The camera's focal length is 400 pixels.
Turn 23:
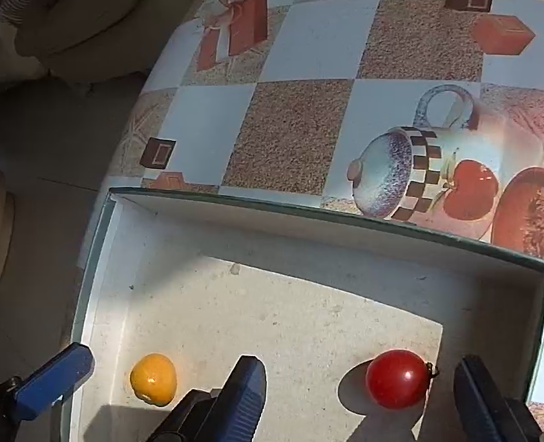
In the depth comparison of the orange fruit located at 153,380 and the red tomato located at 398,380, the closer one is the red tomato.
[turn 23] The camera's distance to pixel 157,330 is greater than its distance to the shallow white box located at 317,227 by 0.054 metres.
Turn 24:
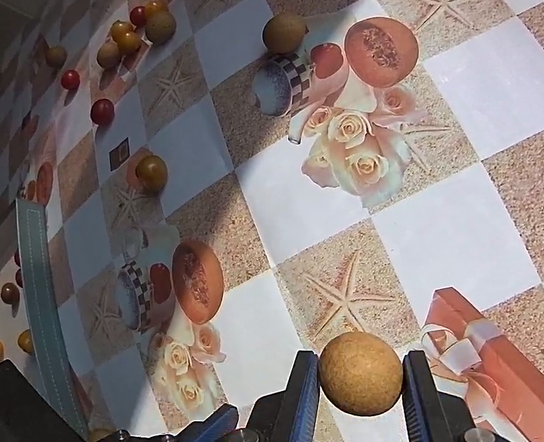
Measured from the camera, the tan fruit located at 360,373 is 0.099 metres away.
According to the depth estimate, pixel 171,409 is 0.246 metres from the camera.
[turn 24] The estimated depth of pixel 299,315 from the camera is 0.209 metres.
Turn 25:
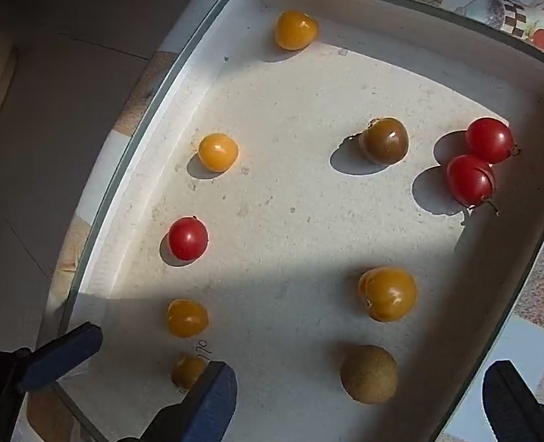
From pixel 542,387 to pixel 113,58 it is 1.426 metres.
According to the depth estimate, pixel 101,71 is 1.230 metres from the camera.
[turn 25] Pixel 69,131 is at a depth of 1.243 metres.
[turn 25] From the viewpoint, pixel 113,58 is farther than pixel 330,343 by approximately 1.032 metres.
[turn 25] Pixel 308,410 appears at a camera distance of 0.182 metres.
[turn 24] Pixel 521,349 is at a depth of 0.149 metres.
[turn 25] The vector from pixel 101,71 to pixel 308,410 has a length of 1.366 metres.
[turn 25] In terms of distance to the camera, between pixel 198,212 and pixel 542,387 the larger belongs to pixel 198,212.
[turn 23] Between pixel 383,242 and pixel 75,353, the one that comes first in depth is pixel 383,242.
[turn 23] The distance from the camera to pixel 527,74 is 0.145 metres.
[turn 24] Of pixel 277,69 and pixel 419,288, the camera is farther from pixel 277,69.
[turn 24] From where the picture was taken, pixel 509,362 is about 0.150 metres away.
